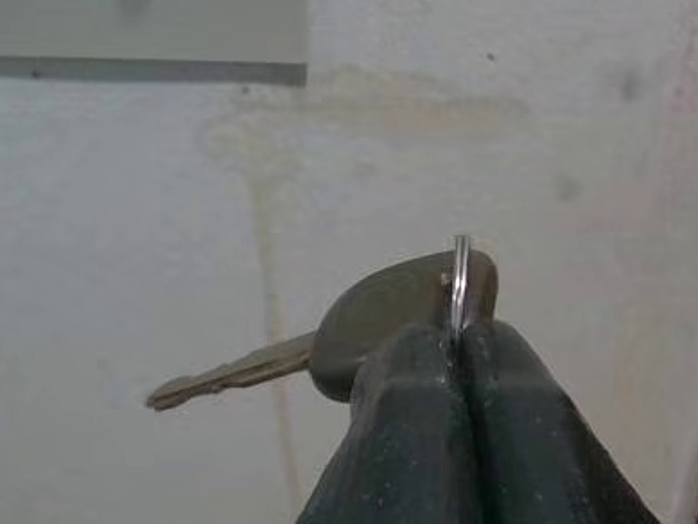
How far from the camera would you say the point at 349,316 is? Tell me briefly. Depth: 5.2 in.
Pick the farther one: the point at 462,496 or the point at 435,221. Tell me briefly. The point at 435,221 sits farther back.
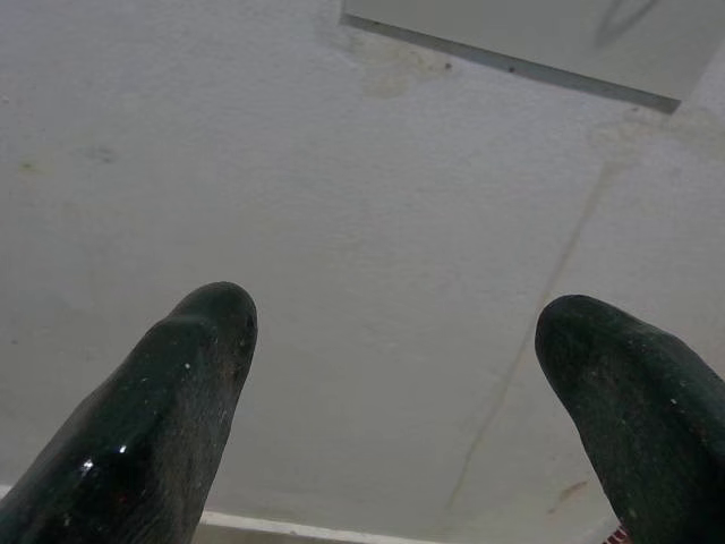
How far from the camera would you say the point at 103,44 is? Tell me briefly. Depth: 14.5 in.
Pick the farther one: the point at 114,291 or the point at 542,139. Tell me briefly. The point at 114,291 sits farther back.
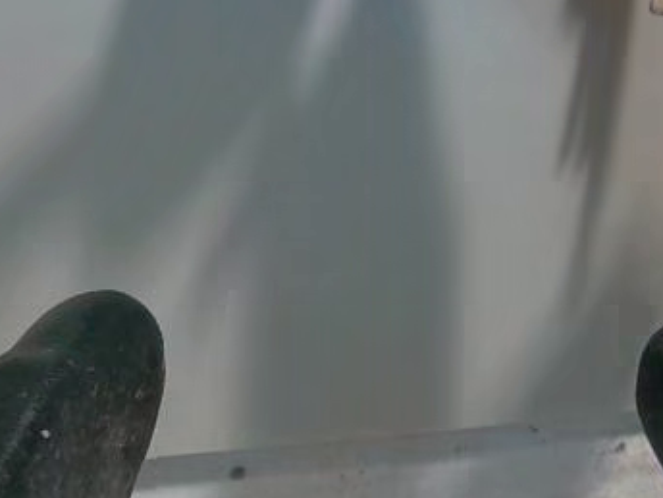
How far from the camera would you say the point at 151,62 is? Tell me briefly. Depth: 6.0 in.
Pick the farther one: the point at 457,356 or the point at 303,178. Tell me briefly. The point at 457,356 sits farther back.
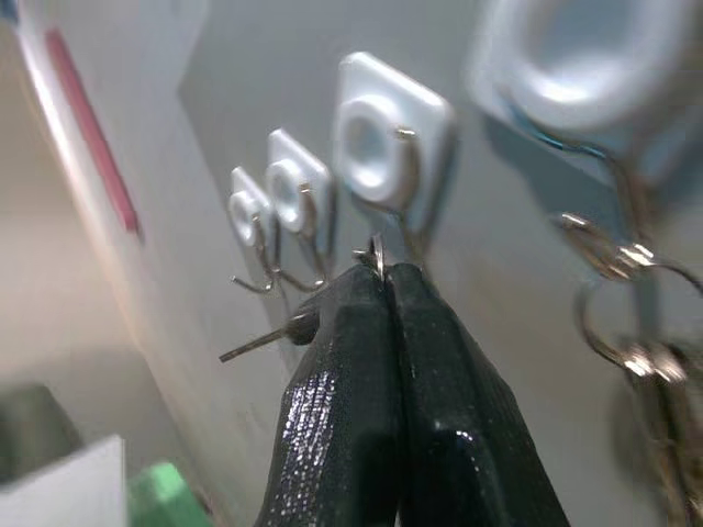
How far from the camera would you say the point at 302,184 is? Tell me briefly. Depth: 6.4 in.
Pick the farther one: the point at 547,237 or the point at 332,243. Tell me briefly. The point at 332,243 sits farther back.
